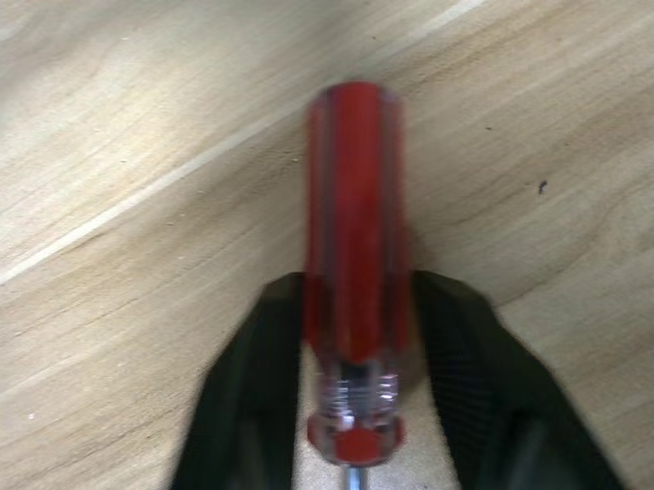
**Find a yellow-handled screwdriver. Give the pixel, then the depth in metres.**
no yellow-handled screwdriver in this image

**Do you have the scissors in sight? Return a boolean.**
false

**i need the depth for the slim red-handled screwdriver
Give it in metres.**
0.094 m

